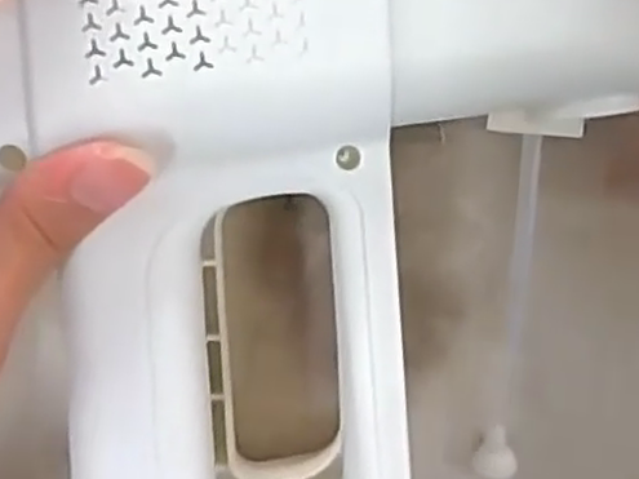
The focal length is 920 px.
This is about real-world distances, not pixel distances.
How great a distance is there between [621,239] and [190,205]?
163 millimetres

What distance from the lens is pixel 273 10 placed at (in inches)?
8.18

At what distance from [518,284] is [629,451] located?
0.269ft

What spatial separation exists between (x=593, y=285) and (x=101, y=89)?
0.187 metres

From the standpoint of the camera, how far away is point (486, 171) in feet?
1.016

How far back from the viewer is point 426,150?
313 millimetres

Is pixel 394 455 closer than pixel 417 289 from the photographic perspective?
Yes

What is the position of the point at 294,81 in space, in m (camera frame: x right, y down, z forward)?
(-0.006, -0.037, 0.213)

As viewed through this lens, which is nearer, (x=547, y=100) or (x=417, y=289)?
(x=547, y=100)

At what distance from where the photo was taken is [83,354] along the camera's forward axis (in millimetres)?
229

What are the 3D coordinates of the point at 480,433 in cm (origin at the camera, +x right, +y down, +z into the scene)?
(5.4, 6.5, 31.6)

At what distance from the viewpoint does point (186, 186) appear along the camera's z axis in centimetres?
22.2

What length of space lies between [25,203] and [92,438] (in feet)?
0.204

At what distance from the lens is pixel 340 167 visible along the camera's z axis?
0.228 meters

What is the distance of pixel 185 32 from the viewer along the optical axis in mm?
207

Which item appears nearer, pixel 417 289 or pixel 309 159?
pixel 309 159

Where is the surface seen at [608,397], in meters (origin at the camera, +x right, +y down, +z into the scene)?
(0.099, 0.054, 0.321)

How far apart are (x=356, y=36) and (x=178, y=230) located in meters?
0.064

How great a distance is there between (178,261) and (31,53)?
0.060 metres

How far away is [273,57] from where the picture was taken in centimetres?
21.0

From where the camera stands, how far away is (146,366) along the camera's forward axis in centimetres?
22.5
